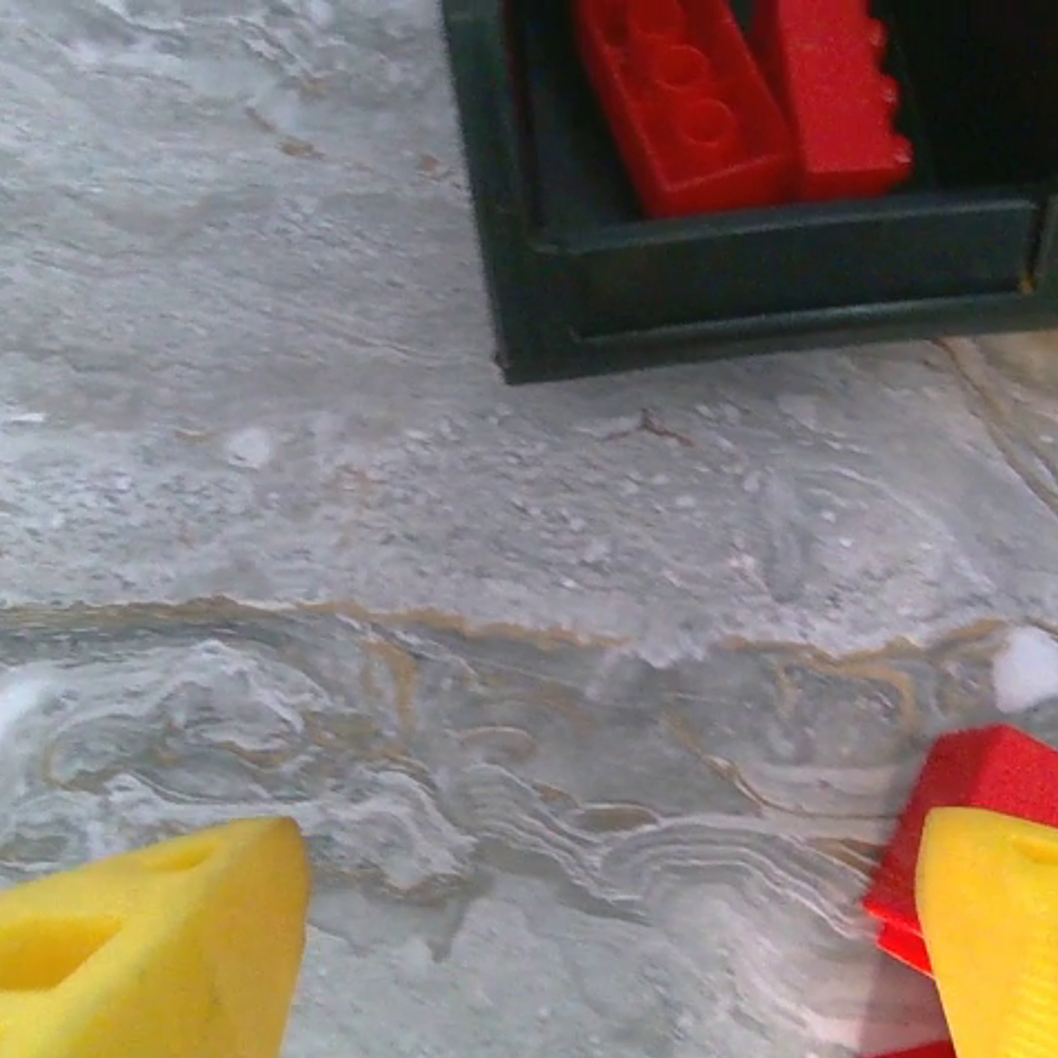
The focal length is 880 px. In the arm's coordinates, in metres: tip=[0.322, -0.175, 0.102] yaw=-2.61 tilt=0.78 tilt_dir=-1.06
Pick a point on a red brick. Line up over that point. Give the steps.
Red brick: at (1019, 790)
Going straight down, the gripper lands at: (600, 850)
Gap right in the picture ≈ 0.071 m
Gap up in the picture ≈ 0.010 m
Picture right, in the arm's axes = (cos(yaw), sin(yaw)) = (cos(-2.61), sin(-2.61)) = (-0.862, -0.507)
Picture up, in the arm's axes = (-sin(yaw), cos(yaw)) = (0.507, -0.862)
Move = gap right * picture right + gap up * picture up = 0.071 * (-0.862, -0.507) + 0.010 * (0.507, -0.862) = (-0.056, -0.045) m
Goal = tip + move = (0.322, -0.175) + (-0.056, -0.045) = (0.266, -0.220) m
Distance to move = sqrt((-0.056)^2 + (-0.045)^2) = 0.072 m
Lined up to begin with (within 0.02 m)? 0.072 >= 0.02, so no
